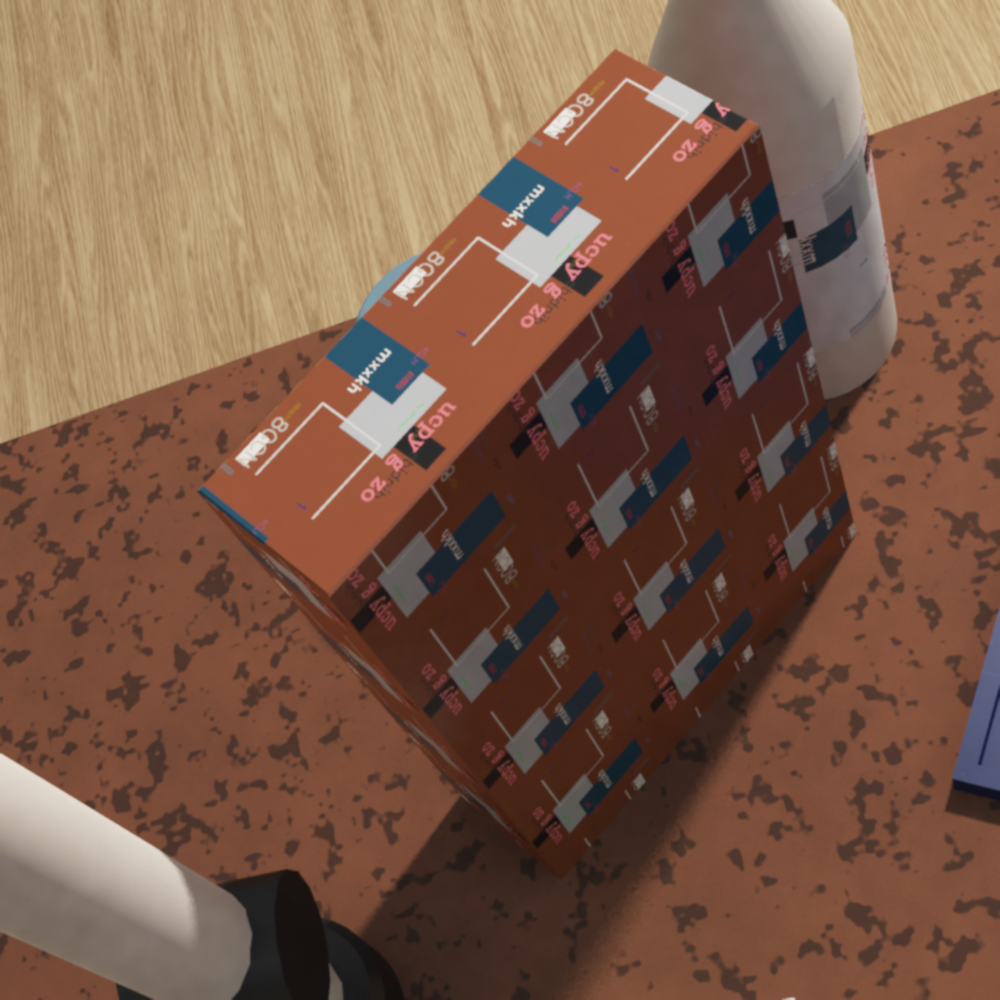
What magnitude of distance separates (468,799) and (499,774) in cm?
11.1

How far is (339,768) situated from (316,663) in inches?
2.05

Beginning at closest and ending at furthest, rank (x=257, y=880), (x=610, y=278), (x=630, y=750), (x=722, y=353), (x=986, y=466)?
(x=610, y=278)
(x=722, y=353)
(x=257, y=880)
(x=630, y=750)
(x=986, y=466)

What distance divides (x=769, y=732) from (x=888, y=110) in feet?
3.36

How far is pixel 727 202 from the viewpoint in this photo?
57.9 cm

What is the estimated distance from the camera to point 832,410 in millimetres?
834

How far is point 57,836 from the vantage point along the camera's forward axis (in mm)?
525

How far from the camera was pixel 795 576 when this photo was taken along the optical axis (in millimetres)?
779

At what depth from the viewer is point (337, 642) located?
630 millimetres

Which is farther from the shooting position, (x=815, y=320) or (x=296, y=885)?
(x=815, y=320)

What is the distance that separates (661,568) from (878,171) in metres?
0.30

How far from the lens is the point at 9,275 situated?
186.1 cm

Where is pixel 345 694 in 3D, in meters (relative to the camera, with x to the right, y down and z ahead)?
(-0.068, 0.085, 0.834)

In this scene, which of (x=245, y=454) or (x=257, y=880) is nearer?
(x=245, y=454)

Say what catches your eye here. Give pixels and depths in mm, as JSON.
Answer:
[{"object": "box", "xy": [562, 461], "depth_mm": 589}]

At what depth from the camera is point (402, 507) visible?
539mm

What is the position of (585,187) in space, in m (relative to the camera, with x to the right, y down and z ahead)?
(0.026, -0.095, 0.575)

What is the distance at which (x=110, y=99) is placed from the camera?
76.24 inches
